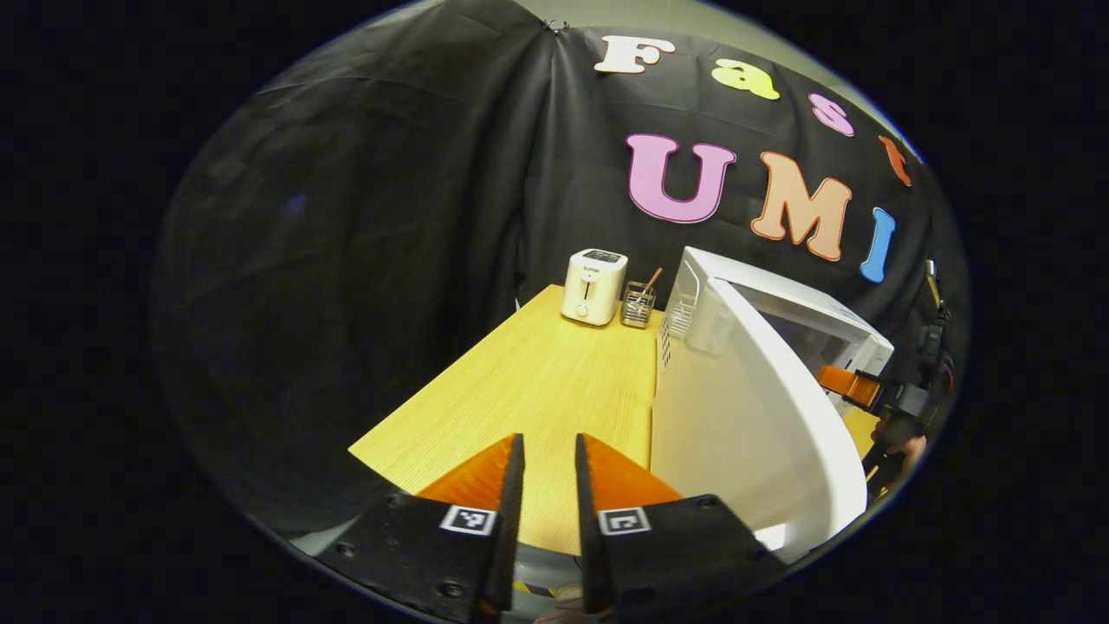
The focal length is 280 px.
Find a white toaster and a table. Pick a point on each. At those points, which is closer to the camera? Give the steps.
White toaster: at (593, 287), depth ≈ 59.5 cm
Table: at (536, 372), depth ≈ 45.0 cm
Depths: 45.0 < 59.5
Answer: table
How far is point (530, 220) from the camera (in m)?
0.811
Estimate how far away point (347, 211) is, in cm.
33.2
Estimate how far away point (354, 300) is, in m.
0.401
